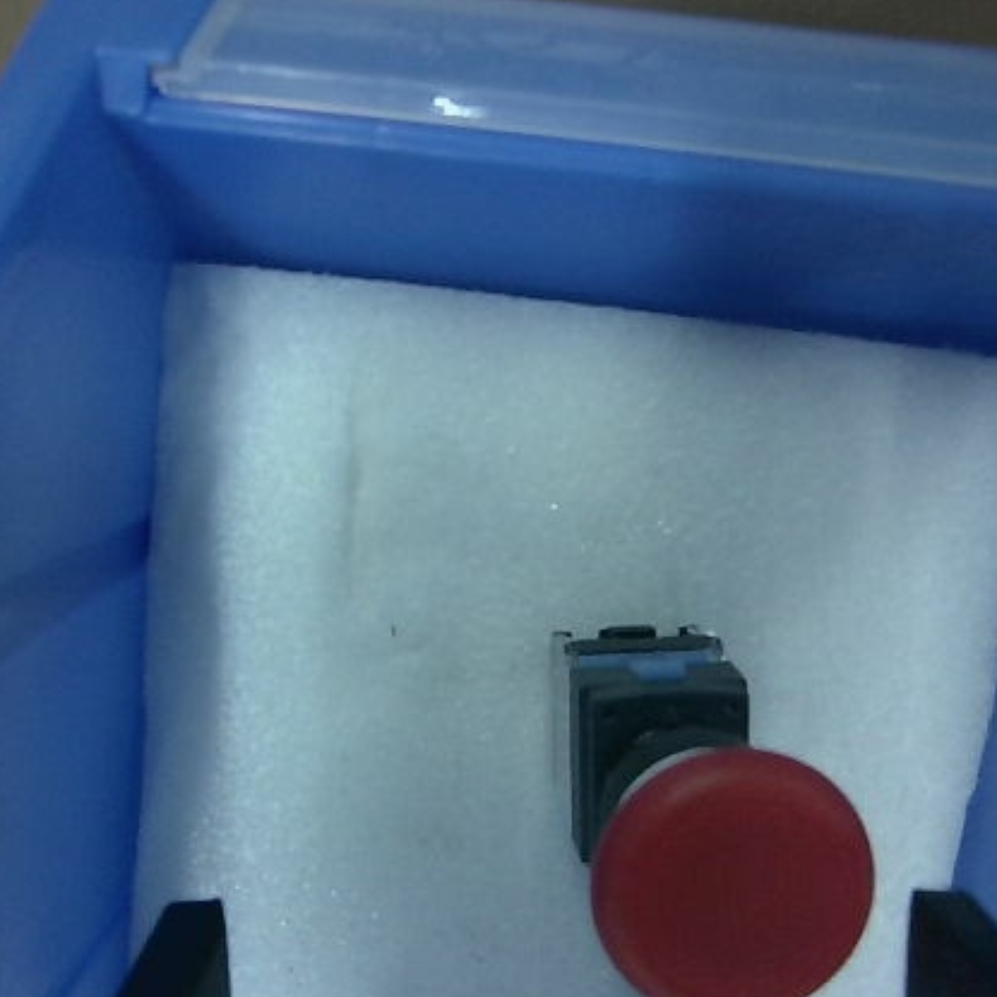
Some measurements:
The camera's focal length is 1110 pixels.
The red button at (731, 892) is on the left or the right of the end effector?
right
